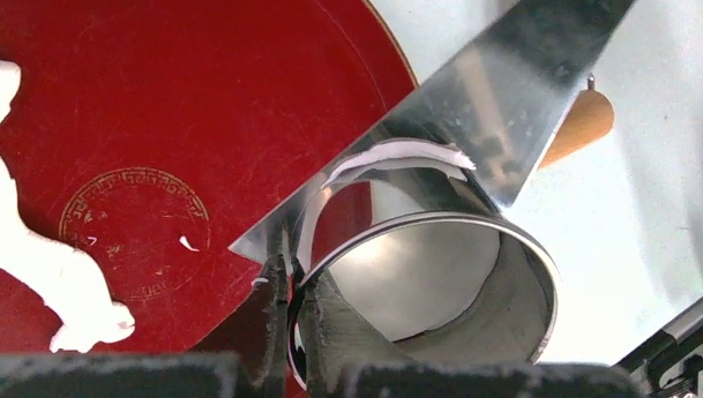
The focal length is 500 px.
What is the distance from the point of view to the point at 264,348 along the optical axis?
0.260 feet

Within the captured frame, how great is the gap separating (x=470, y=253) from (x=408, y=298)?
23 mm

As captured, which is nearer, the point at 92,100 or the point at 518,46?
the point at 518,46

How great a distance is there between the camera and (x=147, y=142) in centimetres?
22.3

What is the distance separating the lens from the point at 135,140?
0.722 ft

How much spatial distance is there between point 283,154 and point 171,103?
59mm

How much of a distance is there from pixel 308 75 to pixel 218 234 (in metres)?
0.09

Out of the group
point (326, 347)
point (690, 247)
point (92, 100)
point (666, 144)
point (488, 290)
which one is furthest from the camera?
point (690, 247)

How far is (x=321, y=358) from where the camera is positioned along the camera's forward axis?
0.250ft

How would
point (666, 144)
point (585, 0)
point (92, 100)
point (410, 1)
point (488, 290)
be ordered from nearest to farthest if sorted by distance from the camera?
point (585, 0) → point (488, 290) → point (92, 100) → point (410, 1) → point (666, 144)

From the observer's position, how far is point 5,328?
22.4cm

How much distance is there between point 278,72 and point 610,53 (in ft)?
0.67

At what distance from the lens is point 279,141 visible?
0.809ft

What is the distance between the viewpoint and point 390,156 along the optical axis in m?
0.14

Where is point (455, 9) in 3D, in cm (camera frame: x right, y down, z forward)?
(5.3, -9.8, 26.3)

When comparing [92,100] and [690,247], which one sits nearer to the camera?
[92,100]

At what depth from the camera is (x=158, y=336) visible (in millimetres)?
254

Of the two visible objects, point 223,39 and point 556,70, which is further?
point 223,39

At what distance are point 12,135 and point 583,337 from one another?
1.293 ft

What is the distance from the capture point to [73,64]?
0.20 metres

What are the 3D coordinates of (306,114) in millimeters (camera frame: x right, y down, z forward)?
(-23, -42, 248)

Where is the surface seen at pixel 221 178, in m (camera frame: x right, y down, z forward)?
(-0.065, -0.010, 0.241)

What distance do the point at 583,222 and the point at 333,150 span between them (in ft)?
0.63
